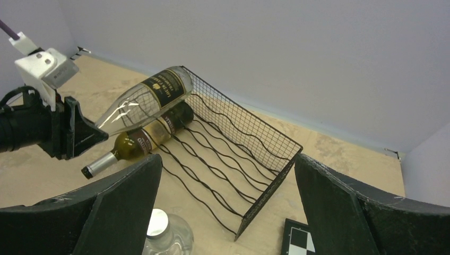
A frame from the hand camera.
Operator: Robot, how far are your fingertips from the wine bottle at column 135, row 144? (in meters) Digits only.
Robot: 0.442
